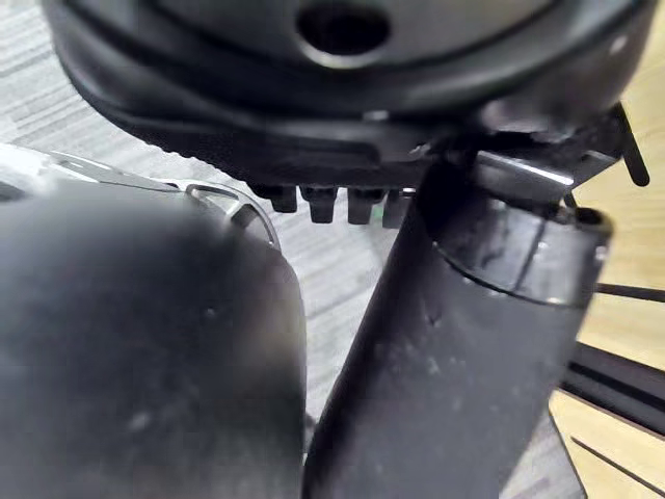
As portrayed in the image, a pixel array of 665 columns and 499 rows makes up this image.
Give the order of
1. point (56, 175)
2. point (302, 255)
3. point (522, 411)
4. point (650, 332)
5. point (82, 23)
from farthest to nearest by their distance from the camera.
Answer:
point (302, 255) > point (650, 332) > point (56, 175) > point (522, 411) > point (82, 23)

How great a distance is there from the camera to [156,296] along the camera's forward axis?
6.8 centimetres

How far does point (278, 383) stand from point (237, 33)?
0.228ft

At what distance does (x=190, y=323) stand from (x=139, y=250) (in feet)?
0.073

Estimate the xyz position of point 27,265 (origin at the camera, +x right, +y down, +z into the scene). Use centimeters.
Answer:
(-7.7, 0.0, 7.3)

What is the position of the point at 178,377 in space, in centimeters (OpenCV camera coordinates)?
(-3.6, 2.4, 6.6)

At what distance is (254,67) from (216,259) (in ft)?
0.178

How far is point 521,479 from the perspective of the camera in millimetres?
765

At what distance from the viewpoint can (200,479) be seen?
0.220 ft

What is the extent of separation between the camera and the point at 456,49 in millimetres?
43

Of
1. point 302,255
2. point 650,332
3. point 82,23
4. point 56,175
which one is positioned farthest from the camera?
point 302,255

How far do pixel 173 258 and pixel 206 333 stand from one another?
0.071ft

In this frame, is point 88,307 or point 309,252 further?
point 309,252

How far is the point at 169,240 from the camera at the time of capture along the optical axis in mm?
80

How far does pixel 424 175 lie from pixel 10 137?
87.5 cm

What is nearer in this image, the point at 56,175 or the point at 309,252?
the point at 56,175

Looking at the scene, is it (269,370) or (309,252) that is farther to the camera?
(309,252)

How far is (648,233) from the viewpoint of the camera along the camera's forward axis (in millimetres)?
314

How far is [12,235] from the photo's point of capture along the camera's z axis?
7.8 cm

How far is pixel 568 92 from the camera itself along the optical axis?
4.8cm

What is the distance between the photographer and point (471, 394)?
2.37 inches

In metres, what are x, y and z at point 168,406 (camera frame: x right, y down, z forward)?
(-0.036, 0.029, 0.063)
